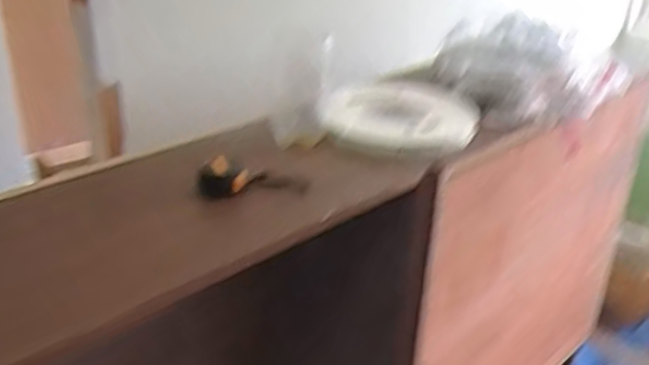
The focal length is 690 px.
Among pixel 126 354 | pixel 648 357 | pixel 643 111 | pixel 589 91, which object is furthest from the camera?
pixel 648 357

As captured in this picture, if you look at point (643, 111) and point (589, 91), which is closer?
point (589, 91)

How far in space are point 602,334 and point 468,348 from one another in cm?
108.6

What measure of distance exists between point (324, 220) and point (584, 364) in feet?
5.108

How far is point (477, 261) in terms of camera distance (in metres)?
1.262

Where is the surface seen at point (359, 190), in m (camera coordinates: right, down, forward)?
(0.049, 0.011, 0.974)

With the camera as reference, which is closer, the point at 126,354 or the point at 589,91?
the point at 126,354

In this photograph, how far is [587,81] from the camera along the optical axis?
127.6 centimetres

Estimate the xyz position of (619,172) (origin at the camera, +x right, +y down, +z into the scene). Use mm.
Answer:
(697, -23, 1631)

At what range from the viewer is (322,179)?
1001 millimetres

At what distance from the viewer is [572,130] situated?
1.334m

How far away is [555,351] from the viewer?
1742mm

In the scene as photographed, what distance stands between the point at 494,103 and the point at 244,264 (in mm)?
636

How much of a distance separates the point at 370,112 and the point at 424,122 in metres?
0.141

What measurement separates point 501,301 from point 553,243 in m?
0.183

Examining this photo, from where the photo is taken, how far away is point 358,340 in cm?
136.0

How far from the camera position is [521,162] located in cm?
122.5

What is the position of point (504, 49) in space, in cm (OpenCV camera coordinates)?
(39.1, -28.9, 149.7)

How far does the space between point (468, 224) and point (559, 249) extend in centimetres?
45.4

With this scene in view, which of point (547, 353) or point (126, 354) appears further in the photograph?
point (547, 353)

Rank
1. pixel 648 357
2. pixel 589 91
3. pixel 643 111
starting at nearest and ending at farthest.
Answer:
pixel 589 91 < pixel 643 111 < pixel 648 357

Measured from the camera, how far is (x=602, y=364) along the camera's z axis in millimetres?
2142

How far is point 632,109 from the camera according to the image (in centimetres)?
162.0
